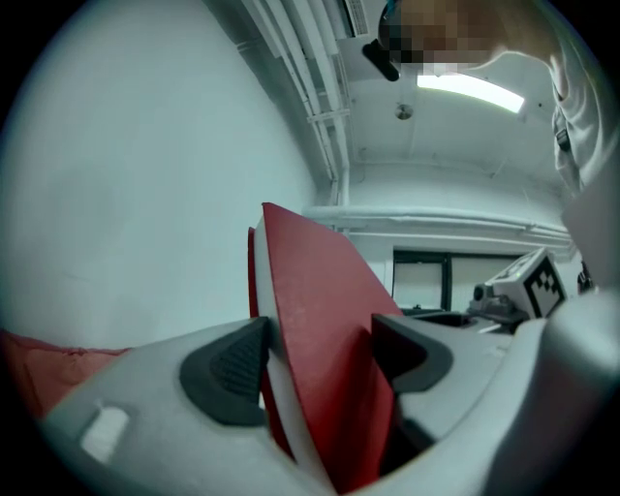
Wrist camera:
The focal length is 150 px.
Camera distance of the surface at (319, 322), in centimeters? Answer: 8.1 centimeters
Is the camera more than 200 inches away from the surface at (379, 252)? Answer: no
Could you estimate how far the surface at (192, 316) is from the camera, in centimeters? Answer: 57.7 centimeters
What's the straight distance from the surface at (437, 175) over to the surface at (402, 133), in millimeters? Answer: 803 millimeters
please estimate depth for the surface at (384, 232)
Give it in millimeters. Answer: 1927 millimeters
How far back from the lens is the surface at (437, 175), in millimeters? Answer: 1652 millimeters
